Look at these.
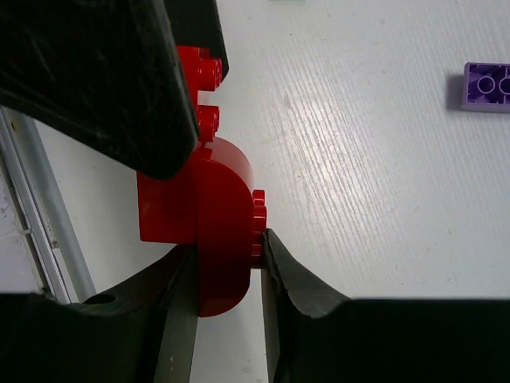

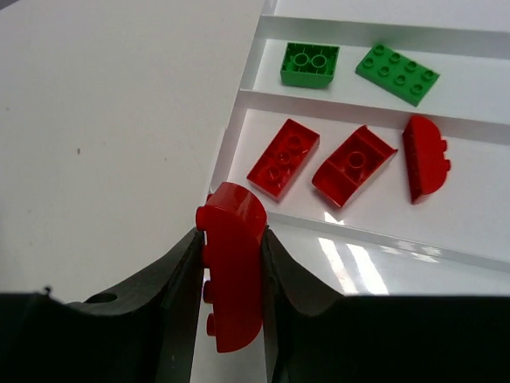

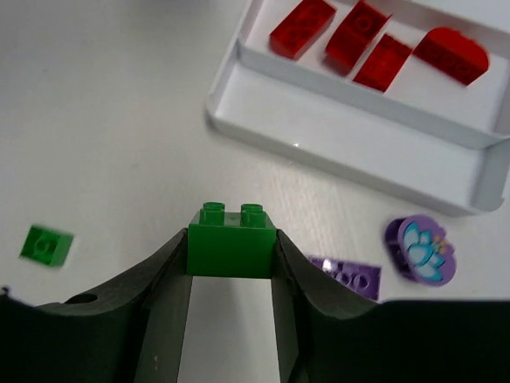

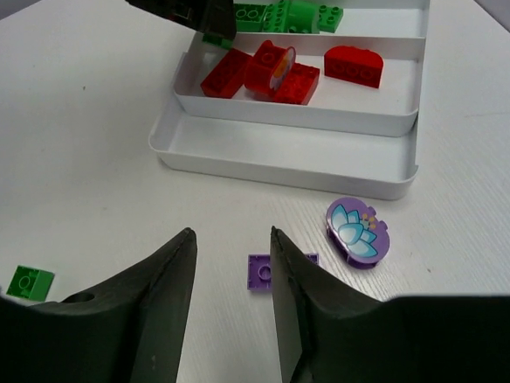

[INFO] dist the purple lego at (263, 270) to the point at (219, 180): 11.6 cm
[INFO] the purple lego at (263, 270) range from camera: 31.4 cm
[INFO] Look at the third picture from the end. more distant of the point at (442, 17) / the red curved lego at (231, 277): the point at (442, 17)
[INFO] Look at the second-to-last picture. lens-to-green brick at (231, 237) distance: 12.4 cm
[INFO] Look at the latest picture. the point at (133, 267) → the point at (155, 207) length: 29.1 cm
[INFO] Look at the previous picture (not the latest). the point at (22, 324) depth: 3.8 cm
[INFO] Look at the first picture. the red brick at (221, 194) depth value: 11.4 cm
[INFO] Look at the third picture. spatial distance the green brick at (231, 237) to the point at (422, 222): 23.1 cm
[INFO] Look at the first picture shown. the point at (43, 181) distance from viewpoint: 29.3 cm
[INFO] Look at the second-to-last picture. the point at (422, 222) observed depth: 29.7 cm
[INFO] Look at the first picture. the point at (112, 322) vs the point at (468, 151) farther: the point at (468, 151)
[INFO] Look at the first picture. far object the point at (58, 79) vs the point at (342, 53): the point at (342, 53)
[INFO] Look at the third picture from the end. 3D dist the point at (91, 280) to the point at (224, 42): 27.3 cm
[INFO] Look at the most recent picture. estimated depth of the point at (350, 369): 4.9 cm
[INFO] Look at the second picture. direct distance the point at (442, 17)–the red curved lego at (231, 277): 32.9 cm
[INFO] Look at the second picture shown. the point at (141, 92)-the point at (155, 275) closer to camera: the point at (155, 275)
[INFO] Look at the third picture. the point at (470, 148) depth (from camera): 33.5 cm
